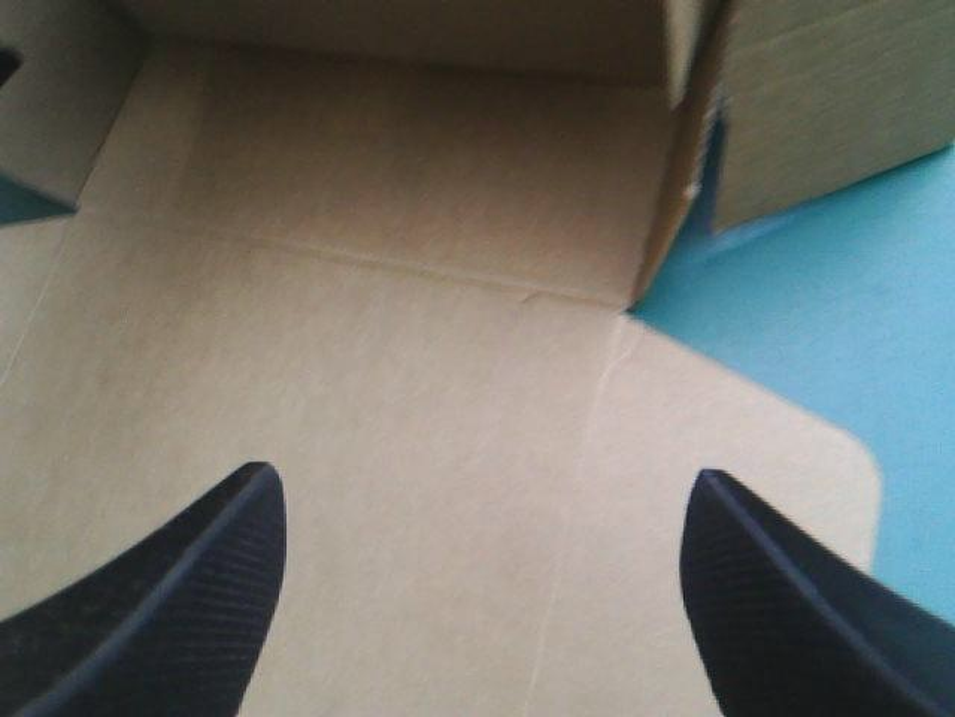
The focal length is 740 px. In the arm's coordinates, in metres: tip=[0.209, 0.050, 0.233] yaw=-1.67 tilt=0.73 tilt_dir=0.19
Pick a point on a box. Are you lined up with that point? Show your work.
Box: at (830, 93)
Going straight down, the gripper lands at: (580, 551)
Error right in the image ≈ 0.082 m
Error up in the image ≈ 0.124 m
Image right, in the arm's axes = (cos(yaw), sin(yaw)) = (cos(-1.67), sin(-1.67)) = (-0.099, -0.995)
Image up, in the arm's axes = (-sin(yaw), cos(yaw)) = (0.995, -0.099)
Move = error right × image right + error up × image up = 0.082 × (-0.099, -0.995) + 0.124 × (0.995, -0.099) = (0.115, -0.094) m
Target = tip + move = (0.209, 0.050) + (0.115, -0.094) = (0.324, -0.044) m
Length of the move = √(0.115² + (-0.094)²) = 0.149 m
Lined up (within 0.02 m)? 0.149 ≥ 0.02, so no
